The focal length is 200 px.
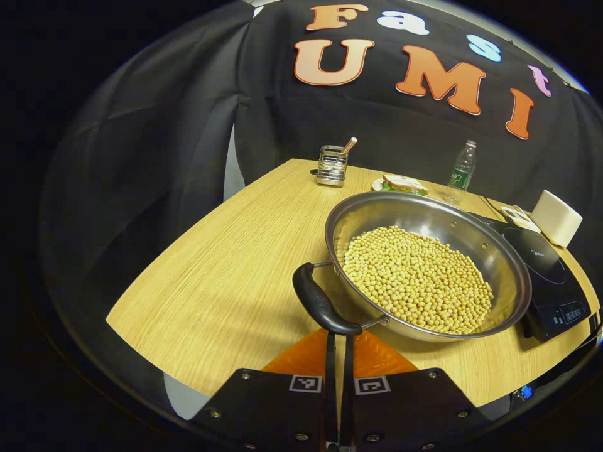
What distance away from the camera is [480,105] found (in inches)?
15.41

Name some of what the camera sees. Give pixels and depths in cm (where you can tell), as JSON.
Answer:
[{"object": "white toaster", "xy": [556, 218]}, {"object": "wire utensil holder", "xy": [331, 165]}, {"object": "black induction cooktop", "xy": [548, 282]}, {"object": "wooden table", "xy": [218, 282], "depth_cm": 22.8}, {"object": "steel pot", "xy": [488, 251]}, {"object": "water bottle", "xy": [462, 169]}]

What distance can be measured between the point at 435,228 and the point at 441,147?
1.852 feet

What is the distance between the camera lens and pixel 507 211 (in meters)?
0.411

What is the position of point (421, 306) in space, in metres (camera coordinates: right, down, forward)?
(0.129, 0.104, 0.178)

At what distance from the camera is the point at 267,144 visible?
2.771ft

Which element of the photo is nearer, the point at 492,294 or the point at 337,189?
the point at 492,294

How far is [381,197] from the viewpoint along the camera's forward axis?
30.0 centimetres

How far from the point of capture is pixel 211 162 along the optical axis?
2.288 feet

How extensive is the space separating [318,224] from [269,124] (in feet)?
2.320

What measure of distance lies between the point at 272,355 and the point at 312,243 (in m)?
0.194

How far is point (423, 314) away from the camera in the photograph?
168 millimetres

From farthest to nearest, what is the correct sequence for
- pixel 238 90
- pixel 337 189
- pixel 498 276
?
pixel 238 90 > pixel 337 189 > pixel 498 276

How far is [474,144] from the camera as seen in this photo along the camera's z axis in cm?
35.4

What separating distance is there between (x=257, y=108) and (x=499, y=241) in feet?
3.153

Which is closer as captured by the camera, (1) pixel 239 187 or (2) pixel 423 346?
(2) pixel 423 346

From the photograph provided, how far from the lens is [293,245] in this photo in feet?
0.992

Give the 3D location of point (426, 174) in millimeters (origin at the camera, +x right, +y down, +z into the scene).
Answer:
(507, -250, 692)
